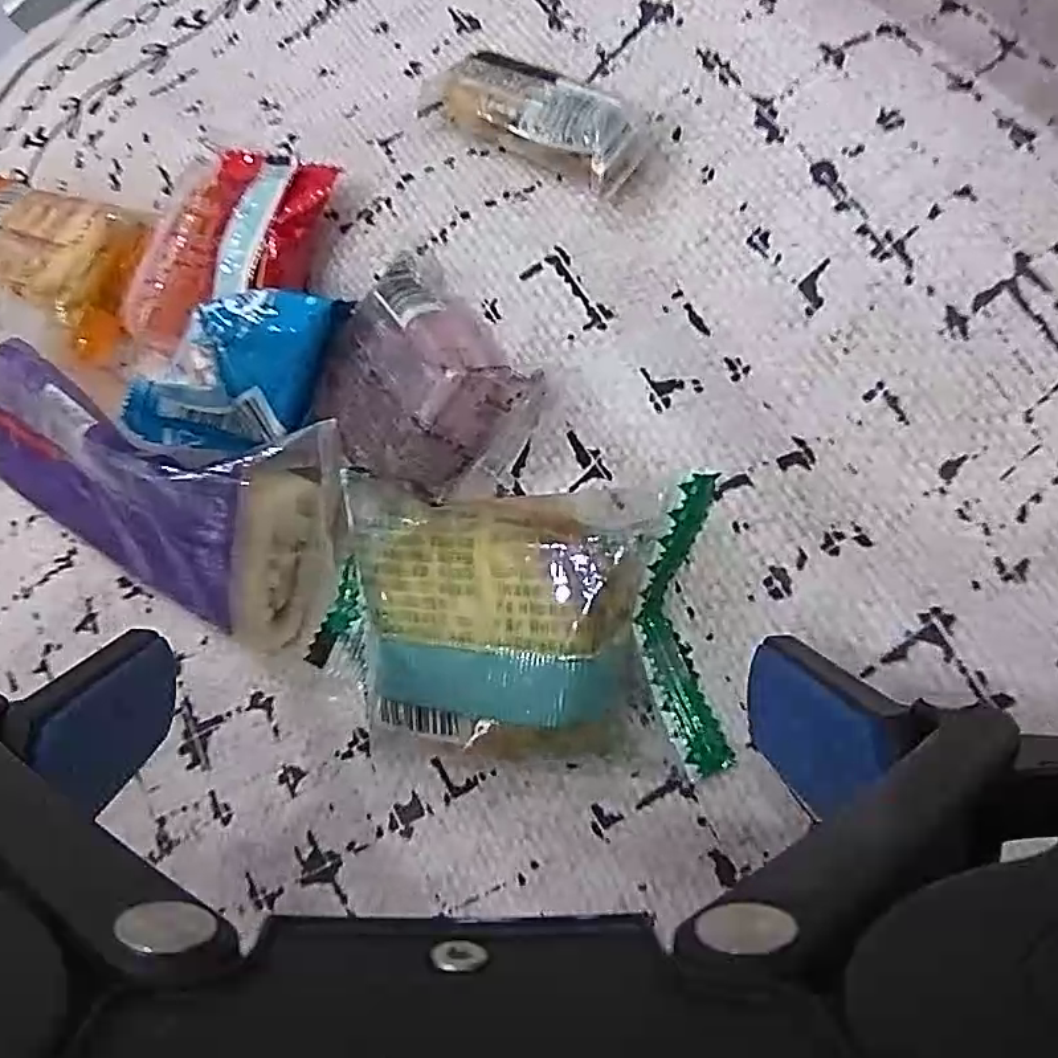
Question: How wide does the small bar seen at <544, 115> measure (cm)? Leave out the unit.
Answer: 2.1

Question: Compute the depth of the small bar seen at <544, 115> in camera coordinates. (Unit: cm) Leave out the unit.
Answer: 21.2

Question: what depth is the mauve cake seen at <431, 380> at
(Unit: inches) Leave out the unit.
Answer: 7.6

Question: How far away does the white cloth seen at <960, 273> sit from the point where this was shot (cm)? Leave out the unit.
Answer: 16.9

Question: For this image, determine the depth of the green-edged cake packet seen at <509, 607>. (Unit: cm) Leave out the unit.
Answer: 16.9

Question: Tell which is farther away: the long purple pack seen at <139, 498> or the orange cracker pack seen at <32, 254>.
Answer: orange cracker pack

